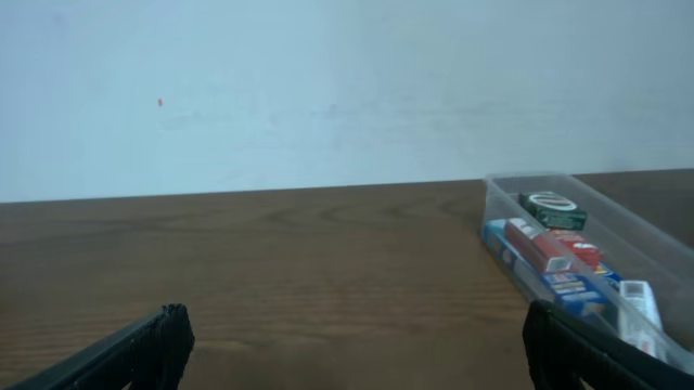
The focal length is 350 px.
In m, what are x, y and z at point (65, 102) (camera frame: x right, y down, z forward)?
(-0.450, -0.148, 0.551)

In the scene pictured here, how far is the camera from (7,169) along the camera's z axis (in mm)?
584

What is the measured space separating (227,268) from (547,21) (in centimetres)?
64.3

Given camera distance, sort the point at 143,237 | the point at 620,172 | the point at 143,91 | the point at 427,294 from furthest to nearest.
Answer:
1. the point at 620,172
2. the point at 143,91
3. the point at 143,237
4. the point at 427,294

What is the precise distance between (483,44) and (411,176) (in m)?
0.260

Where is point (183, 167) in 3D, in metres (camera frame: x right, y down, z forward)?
(-0.295, -0.050, 0.624)

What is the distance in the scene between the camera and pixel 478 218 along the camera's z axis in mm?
585

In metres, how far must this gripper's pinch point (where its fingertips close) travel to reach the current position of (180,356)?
0.046

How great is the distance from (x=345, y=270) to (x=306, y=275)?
0.170 ft

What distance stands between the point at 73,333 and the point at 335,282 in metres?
0.290

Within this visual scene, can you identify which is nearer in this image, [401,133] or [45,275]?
[45,275]

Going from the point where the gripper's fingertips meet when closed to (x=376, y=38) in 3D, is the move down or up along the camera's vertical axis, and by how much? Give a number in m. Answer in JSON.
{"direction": "up", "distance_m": 0.286}

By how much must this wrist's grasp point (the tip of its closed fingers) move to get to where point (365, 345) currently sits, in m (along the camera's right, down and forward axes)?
(0.018, 0.122, 0.270)

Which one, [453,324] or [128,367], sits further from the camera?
[453,324]

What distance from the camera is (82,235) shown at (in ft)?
1.723

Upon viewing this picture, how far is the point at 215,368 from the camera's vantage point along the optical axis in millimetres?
338

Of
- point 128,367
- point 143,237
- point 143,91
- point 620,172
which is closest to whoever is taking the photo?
point 128,367

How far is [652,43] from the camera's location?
636 mm

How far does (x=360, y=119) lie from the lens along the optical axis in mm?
623

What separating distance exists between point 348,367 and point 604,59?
0.690 meters

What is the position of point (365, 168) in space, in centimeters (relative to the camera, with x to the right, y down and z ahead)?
(3.0, -5.1, 66.9)

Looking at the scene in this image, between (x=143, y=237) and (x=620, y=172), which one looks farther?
(x=620, y=172)

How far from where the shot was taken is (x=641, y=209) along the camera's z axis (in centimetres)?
61.6

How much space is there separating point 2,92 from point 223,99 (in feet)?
1.067

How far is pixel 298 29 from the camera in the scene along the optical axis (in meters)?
0.545

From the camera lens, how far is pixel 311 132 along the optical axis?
622 mm

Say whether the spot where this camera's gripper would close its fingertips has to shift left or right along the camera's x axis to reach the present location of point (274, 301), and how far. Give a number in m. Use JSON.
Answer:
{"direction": "left", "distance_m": 0.088}
